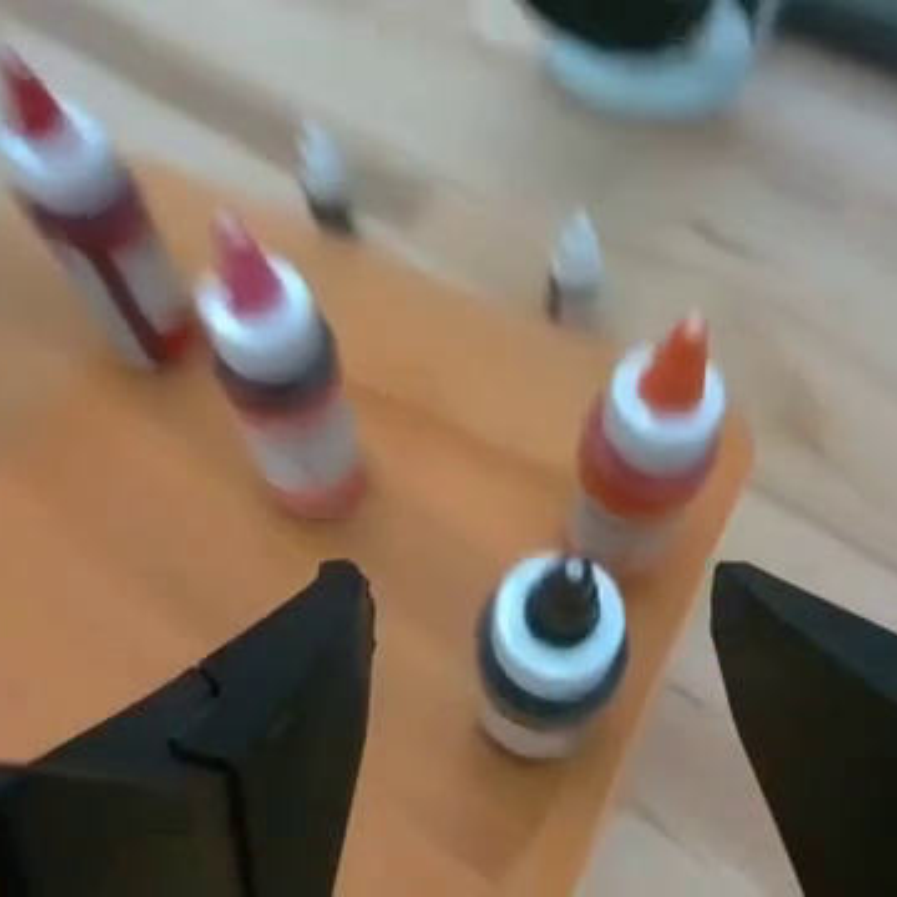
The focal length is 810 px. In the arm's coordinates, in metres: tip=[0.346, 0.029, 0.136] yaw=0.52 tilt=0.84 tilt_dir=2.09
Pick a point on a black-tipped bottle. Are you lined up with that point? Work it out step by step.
Black-tipped bottle: at (551, 626)
Where the gripper would land, going straight down: (518, 697)
Gap right in the picture ≈ 0.006 m
Gap up in the picture ≈ 0.010 m
Picture right, in the arm's axes = (cos(yaw), sin(yaw)) = (cos(0.52), sin(0.52)) = (0.868, 0.497)
Picture up, in the arm's axes = (-sin(yaw), cos(yaw)) = (-0.497, 0.868)
Move = gap right × picture right + gap up × picture up = 0.006 × (0.868, 0.497) + 0.010 × (-0.497, 0.868) = (0.000, 0.012) m
Target = tip + move = (0.346, 0.029) + (0.000, 0.012) = (0.346, 0.041) m
Distance to move = √(0.000² + 0.012²) = 0.012 m
Lined up (within 0.02 m)? 0.012 < 0.02, so yes
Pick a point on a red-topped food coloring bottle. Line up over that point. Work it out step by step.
Red-topped food coloring bottle: at (651, 432)
Where the gripper would land, going straight down: (518, 697)
Gap right in the picture ≈ 0.032 m
Gap up in the picture ≈ 0.059 m
Picture right, in the arm's axes = (cos(yaw), sin(yaw)) = (cos(0.52), sin(0.52)) = (0.868, 0.497)
Picture up, in the arm's axes = (-sin(yaw), cos(yaw)) = (-0.497, 0.868)
Move = gap right × picture right + gap up × picture up = 0.032 × (0.868, 0.497) + 0.059 × (-0.497, 0.868) = (-0.002, 0.067) m
Target = tip + move = (0.346, 0.029) + (-0.002, 0.067) = (0.344, 0.096) m
Distance to move = √((-0.002)² + 0.067²) = 0.067 m
Lined up before the move (within 0.02 m)? 0.067 ≥ 0.02, so no
